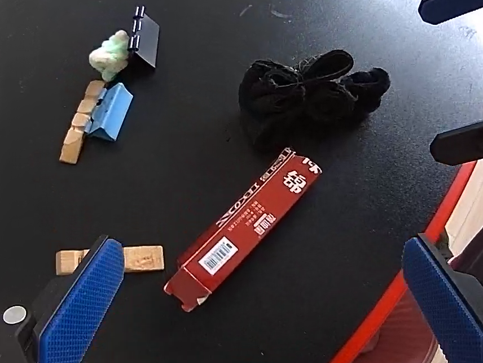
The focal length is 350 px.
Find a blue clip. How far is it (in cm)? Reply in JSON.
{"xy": [113, 113], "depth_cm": 18.5}
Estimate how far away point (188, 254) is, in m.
0.147
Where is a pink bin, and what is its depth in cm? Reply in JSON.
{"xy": [377, 361], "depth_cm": 44.7}
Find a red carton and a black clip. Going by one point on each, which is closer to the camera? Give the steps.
Red carton: at (244, 229), depth ≈ 14.9 cm
Black clip: at (145, 41), depth ≈ 20.5 cm
Depths: 14.9 < 20.5
Closer to the camera: red carton
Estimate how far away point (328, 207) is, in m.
0.170
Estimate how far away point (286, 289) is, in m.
0.151
